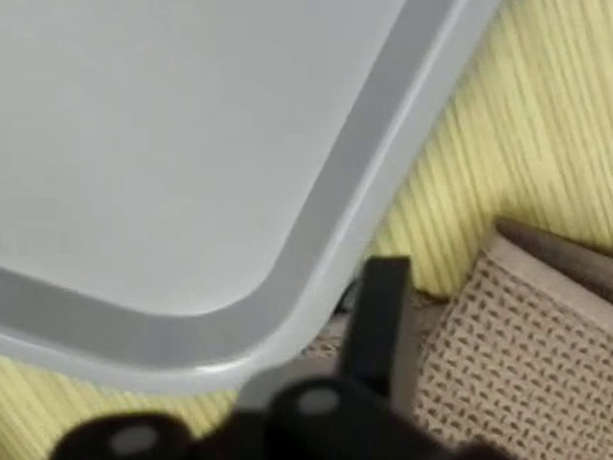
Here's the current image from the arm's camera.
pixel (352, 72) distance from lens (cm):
28.7
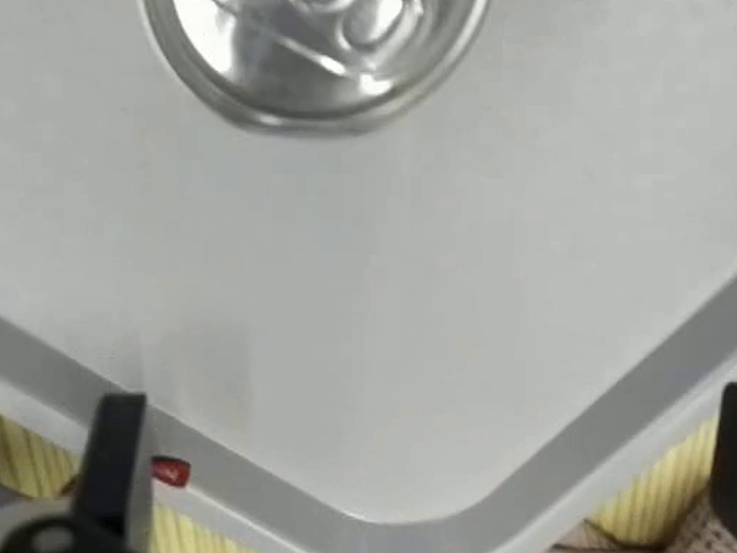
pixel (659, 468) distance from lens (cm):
34.8
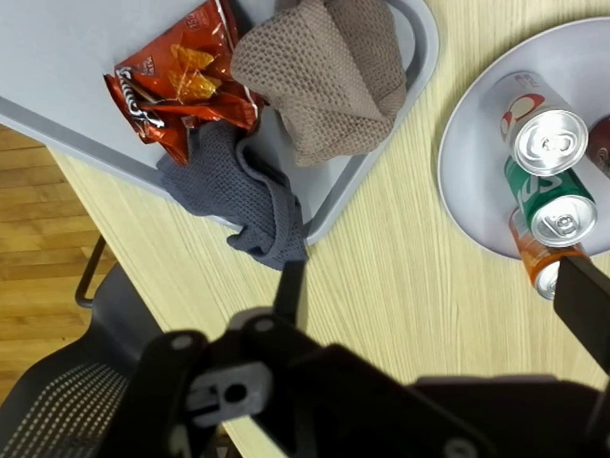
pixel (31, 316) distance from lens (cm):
181.2
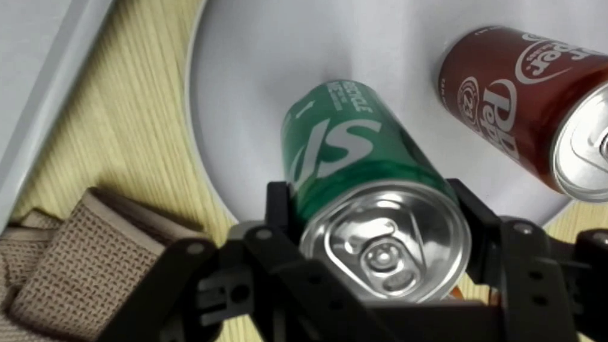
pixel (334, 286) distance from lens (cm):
9.1
